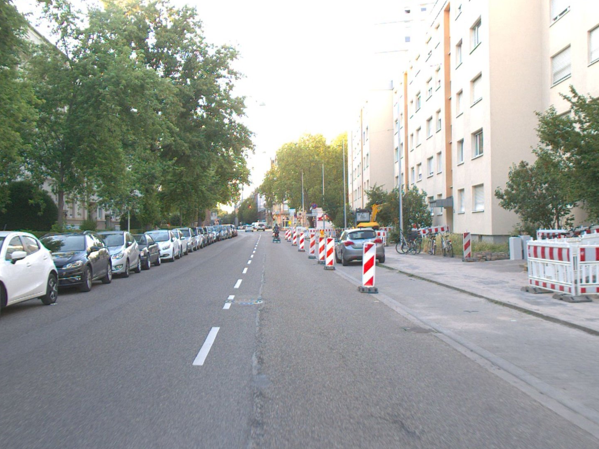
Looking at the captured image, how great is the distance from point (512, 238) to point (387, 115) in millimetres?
45113

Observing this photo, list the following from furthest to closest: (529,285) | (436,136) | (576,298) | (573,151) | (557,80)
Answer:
(436,136) > (557,80) > (573,151) > (529,285) > (576,298)

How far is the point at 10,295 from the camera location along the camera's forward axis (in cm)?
1150

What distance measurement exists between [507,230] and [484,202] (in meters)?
2.16

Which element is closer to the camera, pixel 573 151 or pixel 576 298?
pixel 576 298

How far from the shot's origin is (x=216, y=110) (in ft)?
177

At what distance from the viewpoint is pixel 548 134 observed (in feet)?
61.7

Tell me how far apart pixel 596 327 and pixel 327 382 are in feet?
16.0

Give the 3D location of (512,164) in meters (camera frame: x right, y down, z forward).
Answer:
(10.52, -2.80, 33.12)

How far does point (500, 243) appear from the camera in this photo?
30.8m

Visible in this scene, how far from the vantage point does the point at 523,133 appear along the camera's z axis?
32684mm

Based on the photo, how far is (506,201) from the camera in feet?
95.3

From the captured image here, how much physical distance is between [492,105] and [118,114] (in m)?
18.0

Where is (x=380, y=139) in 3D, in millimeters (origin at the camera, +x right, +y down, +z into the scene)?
(8526, -8525, 70552)

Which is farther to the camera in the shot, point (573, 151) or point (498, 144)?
point (498, 144)

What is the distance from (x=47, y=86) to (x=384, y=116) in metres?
45.6

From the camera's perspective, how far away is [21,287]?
39.4 ft

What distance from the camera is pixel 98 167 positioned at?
30324 millimetres

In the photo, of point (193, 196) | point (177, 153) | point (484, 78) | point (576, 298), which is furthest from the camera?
point (193, 196)

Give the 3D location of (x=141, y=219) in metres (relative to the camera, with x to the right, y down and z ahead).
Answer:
(-12.99, -0.39, 54.67)

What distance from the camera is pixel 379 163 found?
70583 millimetres

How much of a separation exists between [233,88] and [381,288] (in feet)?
132

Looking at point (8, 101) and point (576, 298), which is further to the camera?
point (8, 101)
